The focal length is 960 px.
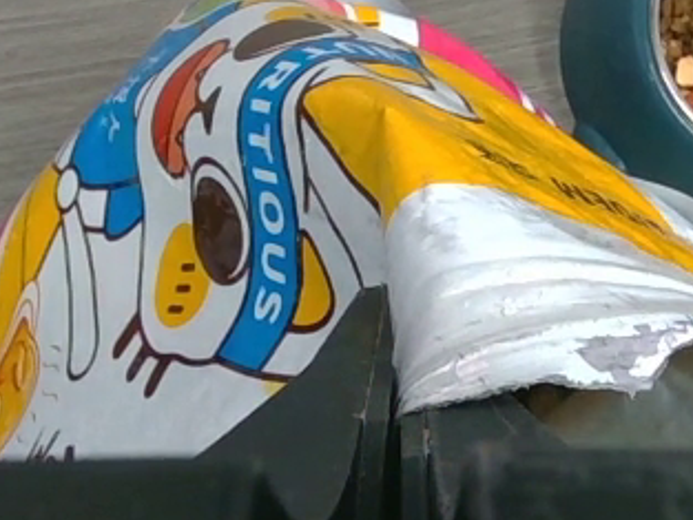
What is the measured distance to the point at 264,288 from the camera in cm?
16.0

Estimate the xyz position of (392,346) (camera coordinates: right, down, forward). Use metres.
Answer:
(0.006, 0.010, 0.117)

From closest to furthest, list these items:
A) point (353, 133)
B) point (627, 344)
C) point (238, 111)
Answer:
point (627, 344) → point (353, 133) → point (238, 111)

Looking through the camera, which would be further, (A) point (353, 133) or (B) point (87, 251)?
(B) point (87, 251)

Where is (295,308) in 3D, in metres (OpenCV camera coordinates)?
(-0.008, 0.008, 0.153)

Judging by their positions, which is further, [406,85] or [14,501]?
[406,85]

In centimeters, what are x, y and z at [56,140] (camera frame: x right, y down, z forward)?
(-12.5, -5.2, 42.2)

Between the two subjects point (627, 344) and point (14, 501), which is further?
point (627, 344)

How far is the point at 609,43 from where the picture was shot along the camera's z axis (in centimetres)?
41.2

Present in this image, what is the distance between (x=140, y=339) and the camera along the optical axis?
0.610 ft

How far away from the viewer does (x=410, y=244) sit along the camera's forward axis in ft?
0.40

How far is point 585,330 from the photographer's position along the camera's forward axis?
0.357ft

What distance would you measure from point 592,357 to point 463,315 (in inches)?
0.60

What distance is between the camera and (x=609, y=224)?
5.24 inches

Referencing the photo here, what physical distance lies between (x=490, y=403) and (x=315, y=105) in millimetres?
75

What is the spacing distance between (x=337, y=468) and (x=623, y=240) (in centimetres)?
6.4

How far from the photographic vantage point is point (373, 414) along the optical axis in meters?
0.10

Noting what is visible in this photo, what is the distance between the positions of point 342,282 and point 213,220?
40 millimetres

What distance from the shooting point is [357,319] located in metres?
0.13

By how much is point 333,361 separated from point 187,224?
0.259 ft

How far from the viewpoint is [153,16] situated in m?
0.43

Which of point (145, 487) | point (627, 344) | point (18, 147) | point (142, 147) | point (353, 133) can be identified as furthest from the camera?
point (18, 147)

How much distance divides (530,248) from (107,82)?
345mm
